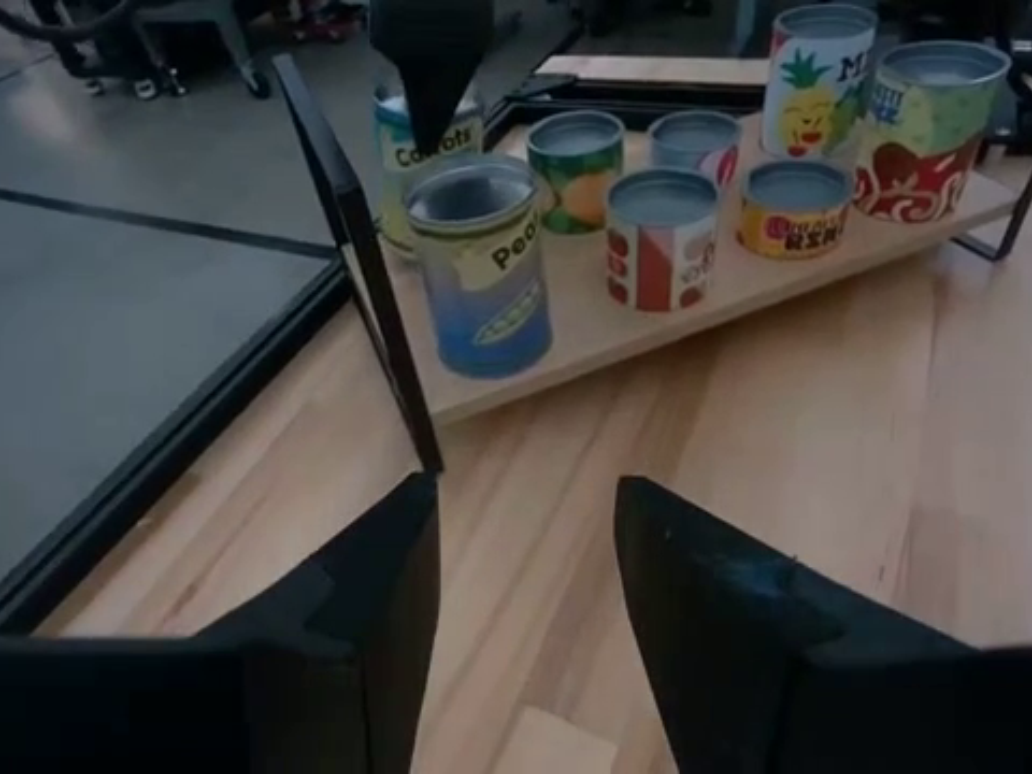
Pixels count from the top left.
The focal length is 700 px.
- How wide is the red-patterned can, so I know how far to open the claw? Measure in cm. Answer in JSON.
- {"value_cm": 6.1}
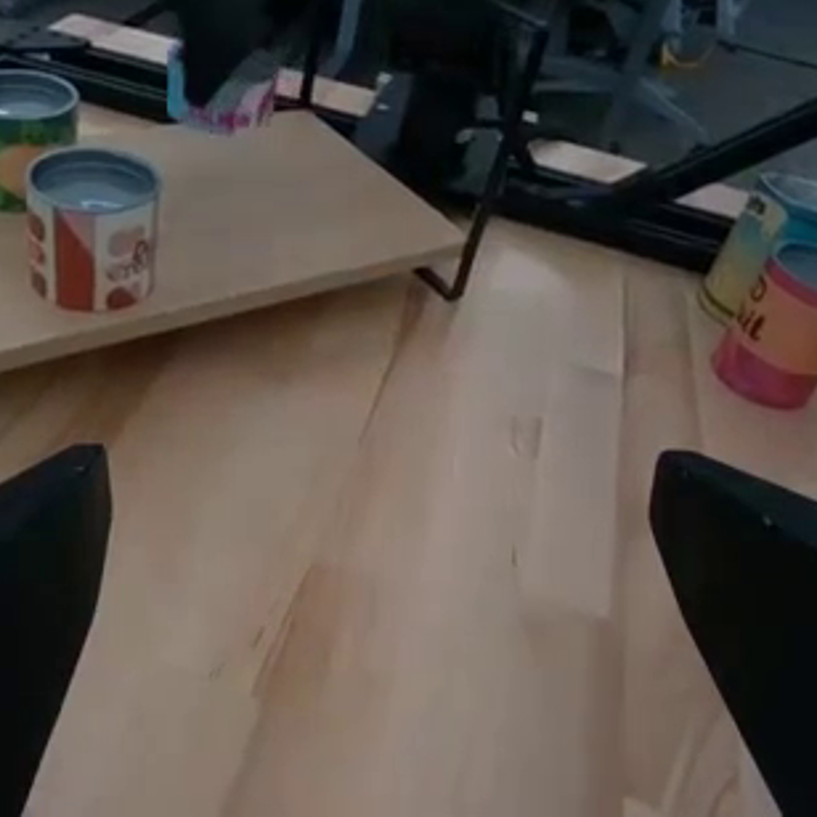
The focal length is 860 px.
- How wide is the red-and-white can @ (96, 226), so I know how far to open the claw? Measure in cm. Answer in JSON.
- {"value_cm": 5.9}
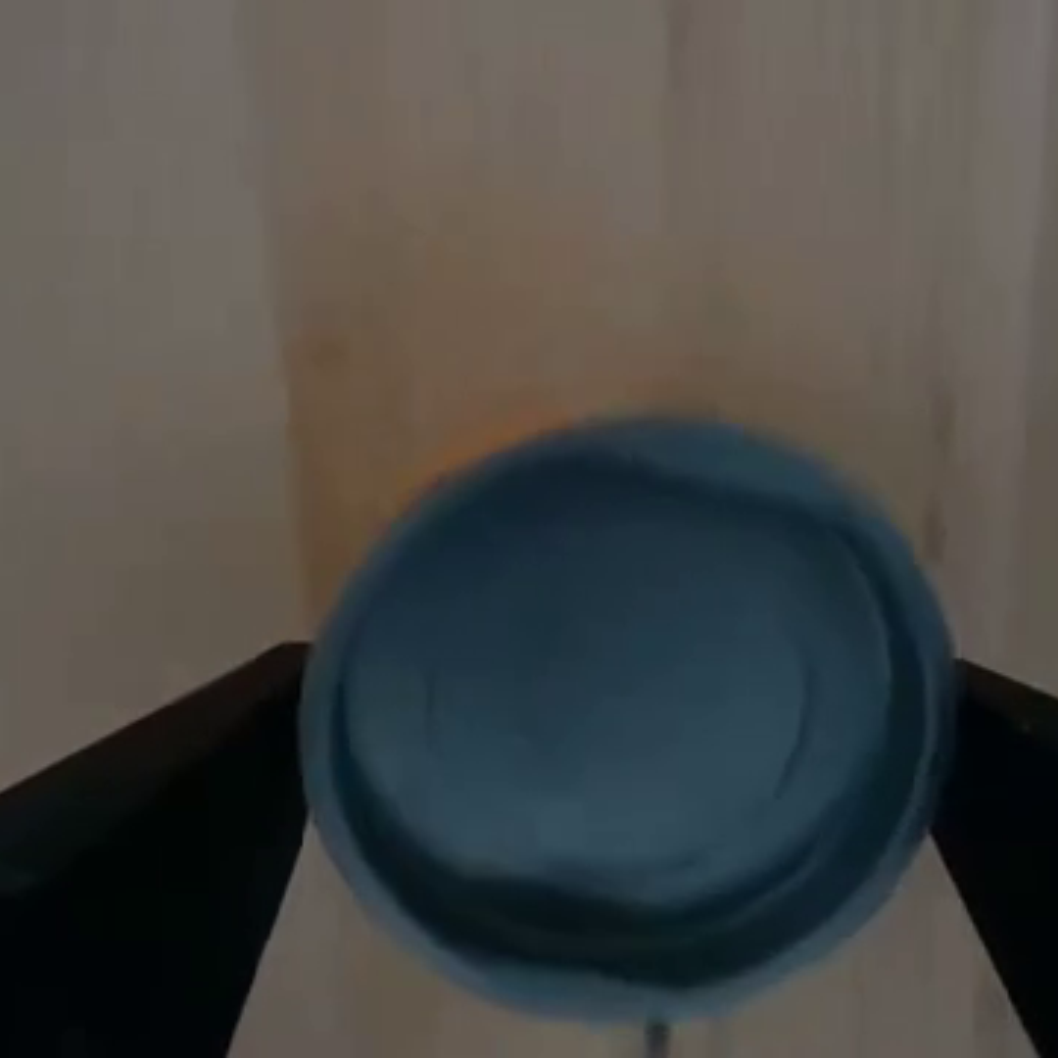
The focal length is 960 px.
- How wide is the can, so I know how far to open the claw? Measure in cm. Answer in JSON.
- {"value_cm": 6.0}
